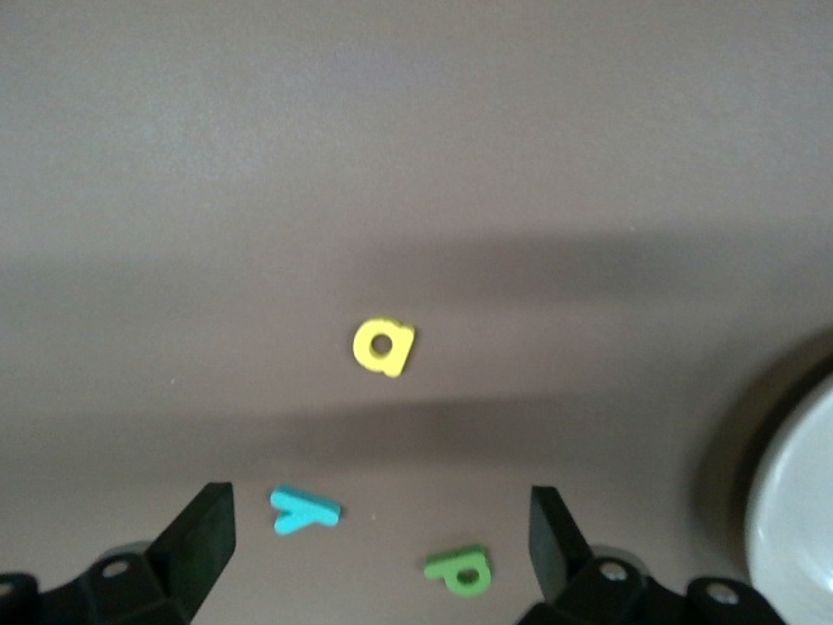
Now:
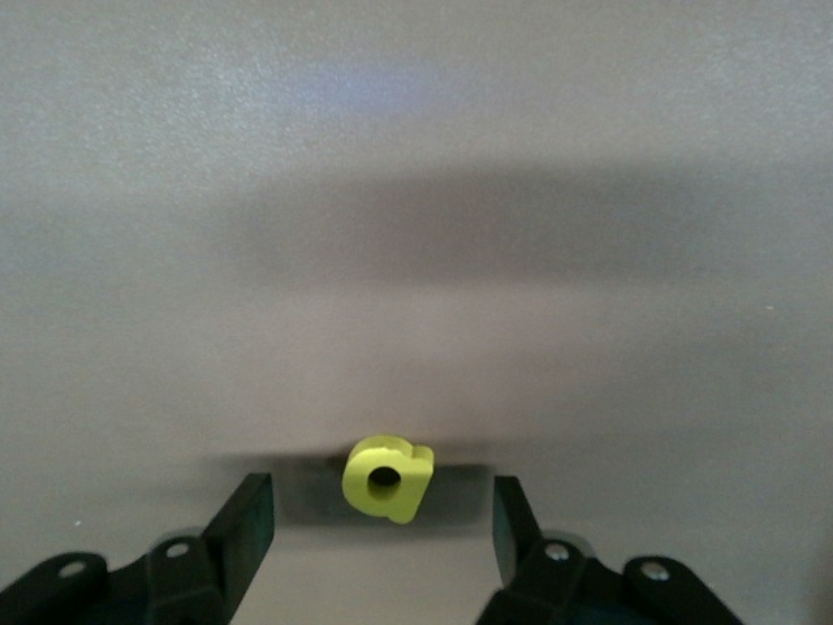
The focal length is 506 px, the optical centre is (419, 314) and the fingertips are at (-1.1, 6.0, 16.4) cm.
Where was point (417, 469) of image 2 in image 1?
[403, 334]
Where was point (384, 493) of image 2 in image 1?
[381, 354]
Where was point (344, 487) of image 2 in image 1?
[351, 347]
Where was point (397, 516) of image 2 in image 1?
[391, 369]
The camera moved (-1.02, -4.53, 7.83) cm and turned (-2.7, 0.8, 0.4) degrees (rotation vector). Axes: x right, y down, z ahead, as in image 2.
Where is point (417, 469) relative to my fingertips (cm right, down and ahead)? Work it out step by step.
In image 1: (403, 334)
Lens distortion: small
Without the rotation = (403, 334) rotated by (2.7, -0.8, -0.4) degrees = (396, 310)
Parallax in y = 310 − 469 = -159 px
Pixels from centre = 310 − 314 = -4 px
Depth = (focal length × move down − pixels from centre × move ahead) / parallax = (506 × (-4.53) − (-4) × 7.83) / (-159) = (-2292.18 − (-31.32)) / (-159) = -2260.86 / (-159) = 14.2 cm
Right of the camera = (x − centre x) × depth / focal length = (417 − 419) × 14.2 / 506 = -0.1 cm
Down from the camera = (y − centre y) × depth / focal length = (469 − 314) × 14.2 / 506 = 4.3 cm
From the fingertips = (right, down, depth) − fingertips = (-0.1, 4.3, 14.2) − (-1.1, 6.0, 16.4) = (1.0, -1.7, -2.2) cm
Would the fingertips close on that exact spot? no
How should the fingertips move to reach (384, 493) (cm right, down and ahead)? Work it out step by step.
In image 1: (381, 354)
Lens distortion: small
Without the rotation = (381, 354) rotated by (2.7, -0.8, -0.4) degrees = (374, 330)
Parallax in y = 330 − 493 = -163 px
Pixels from centre = 330 − 314 = 16 px
Depth = (focal length × move down − pixels from centre × move ahead) / parallax = (506 × (-4.53) − 16 × 7.83) / (-163) = (-2292.18 − 125.28) / (-163) = -2417.46 / (-163) = 14.8 cm
Right of the camera = (x − centre x) × depth / focal length = (384 − 419) × 14.8 / 506 = -1.0 cm
Down from the camera = (y − centre y) × depth / focal length = (493 − 314) × 14.8 / 506 = 5.2 cm
From the fingertips = (right, down, depth) − fingertips = (-1.0, 5.2, 14.8) − (-1.1, 6.0, 16.4) = (0.1, -0.8, -1.6) cm
Would the fingertips close on that exact spot? yes
